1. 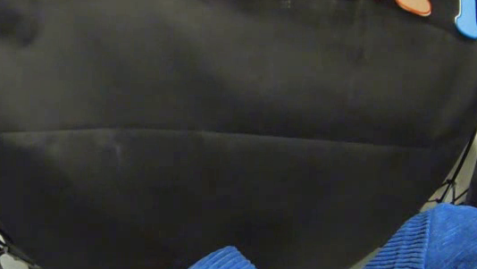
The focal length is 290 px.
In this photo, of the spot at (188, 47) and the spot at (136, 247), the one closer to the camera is the spot at (188, 47).
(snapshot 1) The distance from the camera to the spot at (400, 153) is 61 cm.
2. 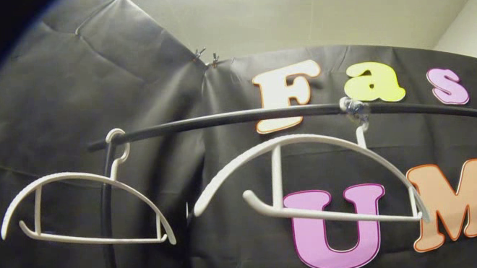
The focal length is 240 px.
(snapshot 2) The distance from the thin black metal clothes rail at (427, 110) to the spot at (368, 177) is 38 cm.
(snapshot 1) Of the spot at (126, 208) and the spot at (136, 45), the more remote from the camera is the spot at (126, 208).
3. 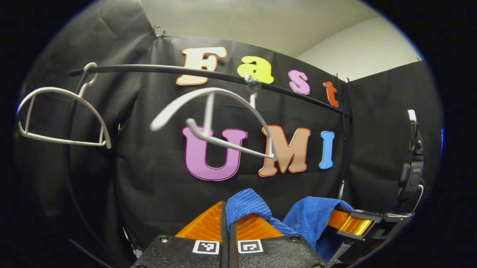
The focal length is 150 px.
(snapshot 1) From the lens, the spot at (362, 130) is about 57 cm away.
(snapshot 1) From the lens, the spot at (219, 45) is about 46 cm away.
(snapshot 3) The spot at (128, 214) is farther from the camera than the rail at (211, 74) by 16 cm.
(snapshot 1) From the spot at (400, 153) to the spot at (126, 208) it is 62 cm.
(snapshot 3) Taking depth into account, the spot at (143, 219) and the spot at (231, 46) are 120 cm apart.
